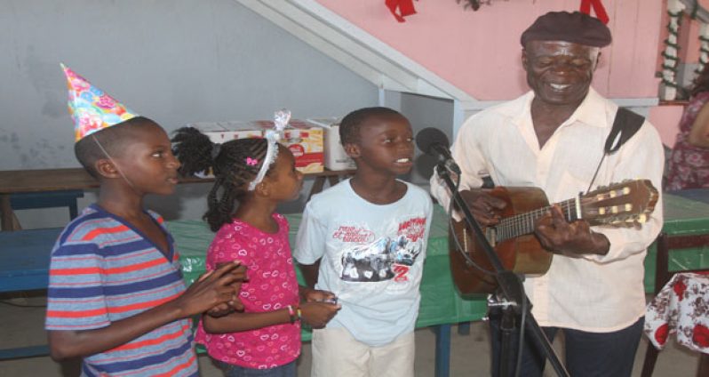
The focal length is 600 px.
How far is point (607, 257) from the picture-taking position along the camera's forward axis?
65.0 inches

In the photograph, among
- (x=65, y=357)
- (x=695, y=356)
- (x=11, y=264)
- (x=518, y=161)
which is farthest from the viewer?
(x=695, y=356)

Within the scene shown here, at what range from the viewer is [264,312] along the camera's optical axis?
1846 millimetres

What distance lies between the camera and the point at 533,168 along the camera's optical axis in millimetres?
1901

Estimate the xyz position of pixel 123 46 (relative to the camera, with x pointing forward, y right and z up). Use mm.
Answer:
(5145, -1962, 1206)

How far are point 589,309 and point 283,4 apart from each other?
3403 millimetres

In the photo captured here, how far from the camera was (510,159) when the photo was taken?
198 centimetres

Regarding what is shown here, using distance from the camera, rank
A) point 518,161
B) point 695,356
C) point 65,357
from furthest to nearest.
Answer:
point 695,356 → point 518,161 → point 65,357

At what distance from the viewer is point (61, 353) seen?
147 cm

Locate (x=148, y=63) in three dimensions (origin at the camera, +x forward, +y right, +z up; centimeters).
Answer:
(524, -178, 108)

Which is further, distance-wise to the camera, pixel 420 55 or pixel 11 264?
pixel 420 55

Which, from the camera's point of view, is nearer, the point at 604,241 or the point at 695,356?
the point at 604,241

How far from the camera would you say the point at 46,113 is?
5078 mm

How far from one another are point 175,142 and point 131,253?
0.59 m

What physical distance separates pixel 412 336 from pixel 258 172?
2.58ft

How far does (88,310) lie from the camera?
145 centimetres

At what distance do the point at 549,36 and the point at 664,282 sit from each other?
153cm

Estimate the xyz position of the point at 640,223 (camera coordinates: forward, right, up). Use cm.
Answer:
(163, 77, -9)

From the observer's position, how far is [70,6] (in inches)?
196

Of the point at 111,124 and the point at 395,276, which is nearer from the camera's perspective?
the point at 111,124

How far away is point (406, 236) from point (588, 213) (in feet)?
2.18

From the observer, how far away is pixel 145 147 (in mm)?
1614

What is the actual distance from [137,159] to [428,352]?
246cm
